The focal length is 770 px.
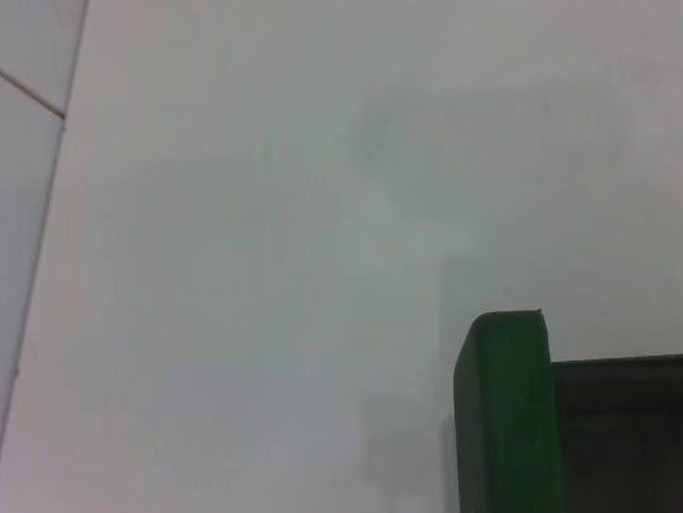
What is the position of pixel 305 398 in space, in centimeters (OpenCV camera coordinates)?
(-1.5, 5.7, 30.9)

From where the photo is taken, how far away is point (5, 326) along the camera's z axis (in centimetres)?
36.6

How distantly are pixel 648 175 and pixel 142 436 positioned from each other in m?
0.229

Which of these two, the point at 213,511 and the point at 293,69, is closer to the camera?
the point at 213,511

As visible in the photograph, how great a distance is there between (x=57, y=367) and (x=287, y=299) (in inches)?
4.77

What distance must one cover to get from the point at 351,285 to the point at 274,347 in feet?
0.136

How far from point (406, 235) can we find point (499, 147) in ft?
0.166

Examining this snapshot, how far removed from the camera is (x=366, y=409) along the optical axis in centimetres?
29.7

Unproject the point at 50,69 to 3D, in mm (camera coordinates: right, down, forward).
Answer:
(-152, -98, 404)

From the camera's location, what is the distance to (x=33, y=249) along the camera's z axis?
1.268ft

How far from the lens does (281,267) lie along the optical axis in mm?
334

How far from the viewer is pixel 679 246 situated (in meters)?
0.273

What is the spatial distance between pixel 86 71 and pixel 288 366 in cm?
21.4

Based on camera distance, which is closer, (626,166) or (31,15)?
(626,166)

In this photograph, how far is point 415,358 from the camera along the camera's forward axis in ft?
0.973

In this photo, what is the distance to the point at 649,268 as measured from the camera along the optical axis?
0.274 meters

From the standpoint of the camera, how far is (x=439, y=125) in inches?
12.87

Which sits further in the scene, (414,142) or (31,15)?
(31,15)

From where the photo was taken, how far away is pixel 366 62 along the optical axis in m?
0.353

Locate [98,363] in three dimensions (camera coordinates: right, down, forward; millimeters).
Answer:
(-112, 50, 355)

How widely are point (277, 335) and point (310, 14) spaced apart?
0.523ft
